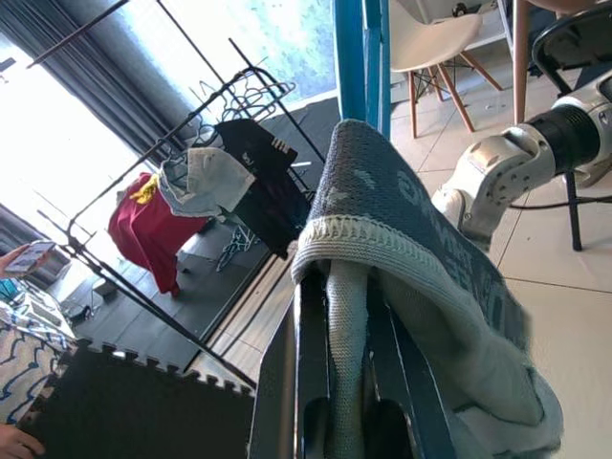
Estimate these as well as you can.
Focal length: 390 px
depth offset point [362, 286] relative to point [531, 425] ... -6 cm.
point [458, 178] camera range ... 43 cm.
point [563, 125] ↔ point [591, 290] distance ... 84 cm.
